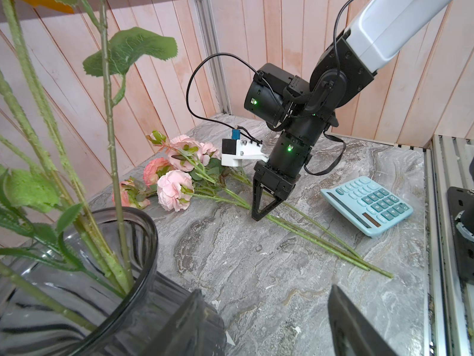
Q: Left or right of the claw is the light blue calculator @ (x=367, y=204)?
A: Right.
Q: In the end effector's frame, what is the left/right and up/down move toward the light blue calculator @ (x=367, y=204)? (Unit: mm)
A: Right 191 millimeters, down 119 millimeters.
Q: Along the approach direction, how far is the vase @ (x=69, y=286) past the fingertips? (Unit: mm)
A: 33 millimeters.
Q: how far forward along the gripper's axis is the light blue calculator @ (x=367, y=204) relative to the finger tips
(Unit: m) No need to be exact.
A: 0.25 meters.
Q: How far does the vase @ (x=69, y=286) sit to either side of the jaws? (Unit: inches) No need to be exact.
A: Left 6 inches.
